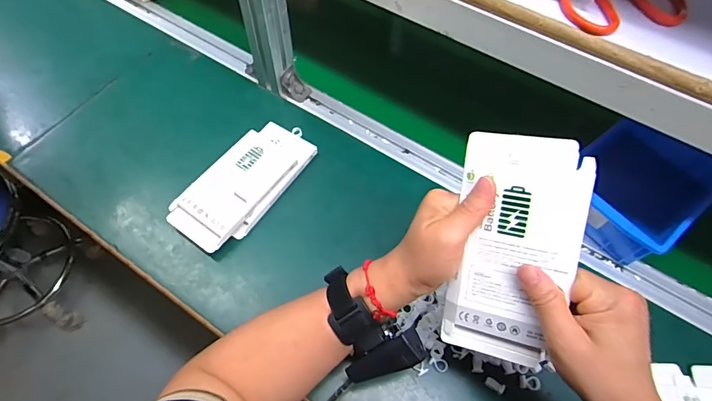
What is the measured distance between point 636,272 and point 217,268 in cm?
48.2

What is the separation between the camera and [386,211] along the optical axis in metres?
0.506

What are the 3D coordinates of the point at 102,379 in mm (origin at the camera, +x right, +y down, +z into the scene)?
(-681, 479, 1096)

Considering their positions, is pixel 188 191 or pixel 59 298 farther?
pixel 59 298

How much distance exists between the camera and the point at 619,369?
266 mm

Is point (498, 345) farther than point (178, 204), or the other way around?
point (178, 204)

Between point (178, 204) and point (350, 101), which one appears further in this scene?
point (350, 101)

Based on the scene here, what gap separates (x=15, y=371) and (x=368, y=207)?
1.172m

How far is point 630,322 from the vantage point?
27.2cm

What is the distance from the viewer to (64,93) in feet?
1.896

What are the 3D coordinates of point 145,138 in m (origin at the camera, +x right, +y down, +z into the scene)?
(-0.279, -0.083, 0.548)

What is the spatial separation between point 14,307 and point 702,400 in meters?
1.451

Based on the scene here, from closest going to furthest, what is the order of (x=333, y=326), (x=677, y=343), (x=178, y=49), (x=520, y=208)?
(x=520, y=208) < (x=333, y=326) < (x=677, y=343) < (x=178, y=49)

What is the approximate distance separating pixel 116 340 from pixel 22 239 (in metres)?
0.388

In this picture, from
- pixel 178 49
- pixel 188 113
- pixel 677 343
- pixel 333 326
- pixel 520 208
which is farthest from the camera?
pixel 178 49

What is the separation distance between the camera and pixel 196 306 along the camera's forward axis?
45.4cm

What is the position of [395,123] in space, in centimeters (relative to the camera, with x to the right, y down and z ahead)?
(5.9, -11.4, 62.5)

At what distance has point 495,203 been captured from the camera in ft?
1.040

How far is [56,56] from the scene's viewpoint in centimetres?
62.1

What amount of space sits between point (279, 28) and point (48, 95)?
0.349 meters

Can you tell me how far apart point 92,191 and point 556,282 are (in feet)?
1.694

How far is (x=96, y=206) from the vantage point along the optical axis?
0.497 m

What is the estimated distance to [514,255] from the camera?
0.312 metres
